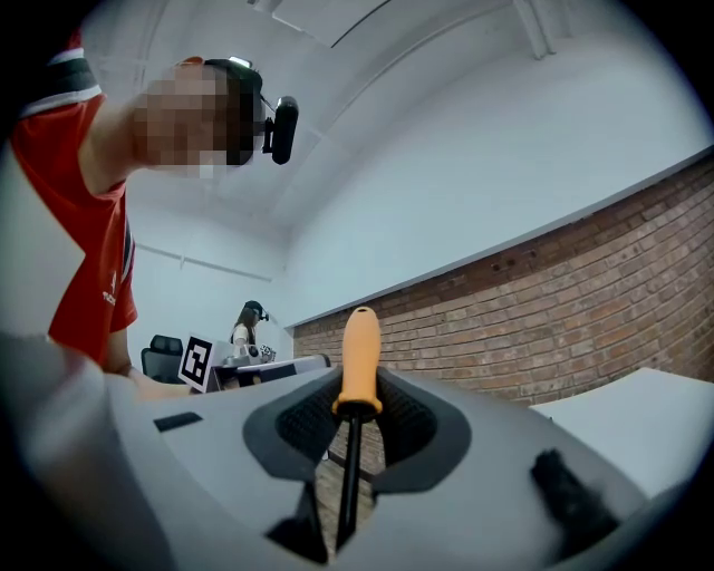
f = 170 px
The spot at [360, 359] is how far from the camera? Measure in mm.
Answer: 101 millimetres
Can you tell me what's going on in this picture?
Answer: A dark gripper is holding a screwdriver with an orange handle in a white-walled room with a brick section. Someone in a red, white and black shirt with a device on their head leans in at the left, their face pixelated. Farther back are another person, a black chair and a black-and-white square marker.
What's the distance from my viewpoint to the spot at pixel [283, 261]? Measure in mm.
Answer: 2606 millimetres
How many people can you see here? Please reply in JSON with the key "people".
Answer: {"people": 2}
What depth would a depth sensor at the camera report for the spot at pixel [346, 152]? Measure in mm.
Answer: 1727 millimetres
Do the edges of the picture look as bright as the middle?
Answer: No, the corners fade to black.
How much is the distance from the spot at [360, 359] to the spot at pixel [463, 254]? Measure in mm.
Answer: 833 millimetres
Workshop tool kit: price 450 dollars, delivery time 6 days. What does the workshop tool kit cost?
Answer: 450 dollars
